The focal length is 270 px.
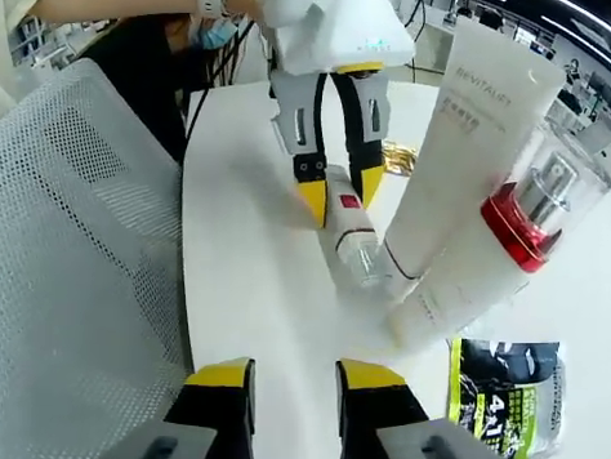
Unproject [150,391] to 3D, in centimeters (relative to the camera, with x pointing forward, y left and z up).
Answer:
(16.2, 12.2, -12.7)

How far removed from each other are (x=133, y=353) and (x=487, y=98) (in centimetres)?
28.4

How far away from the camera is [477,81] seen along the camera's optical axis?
3.53 inches

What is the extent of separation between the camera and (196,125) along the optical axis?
33.6 cm

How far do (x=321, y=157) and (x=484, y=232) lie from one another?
13.1 cm

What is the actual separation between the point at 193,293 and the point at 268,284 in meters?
0.06

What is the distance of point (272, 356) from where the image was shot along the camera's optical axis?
166mm

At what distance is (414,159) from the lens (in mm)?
319

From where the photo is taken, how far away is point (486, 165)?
99mm

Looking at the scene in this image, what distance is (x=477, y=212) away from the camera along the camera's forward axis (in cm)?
10.1

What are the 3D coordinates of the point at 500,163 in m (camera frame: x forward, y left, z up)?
(0.092, -0.083, 0.029)

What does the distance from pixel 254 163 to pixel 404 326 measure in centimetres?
22.0

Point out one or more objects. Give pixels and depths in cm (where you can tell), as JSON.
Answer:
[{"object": "red-collared bottle", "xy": [495, 253], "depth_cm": 9.1}, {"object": "tube", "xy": [471, 150], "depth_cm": 10.4}, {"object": "mesh chair", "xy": [30, 280]}, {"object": "green-and-black sachet", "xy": [505, 414]}, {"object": "small bottle", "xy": [353, 240], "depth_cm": 19.8}]

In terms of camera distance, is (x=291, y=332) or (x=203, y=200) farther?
(x=203, y=200)

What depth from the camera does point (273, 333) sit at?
0.580 ft

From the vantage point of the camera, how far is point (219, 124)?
13.33 inches

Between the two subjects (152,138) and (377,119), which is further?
(152,138)

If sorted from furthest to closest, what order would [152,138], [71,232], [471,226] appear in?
1. [152,138]
2. [71,232]
3. [471,226]
